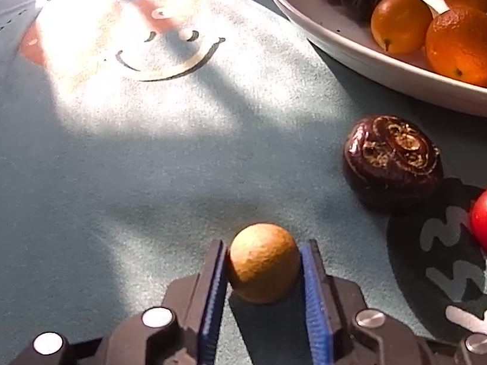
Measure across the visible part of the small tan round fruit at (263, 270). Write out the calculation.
Actual size ~ 2.8 cm
Edges: (263, 222), (263, 304)
Size in the image = 304 - 222 = 82 px
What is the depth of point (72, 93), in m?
0.199
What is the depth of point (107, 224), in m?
0.142
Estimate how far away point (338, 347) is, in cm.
7.2
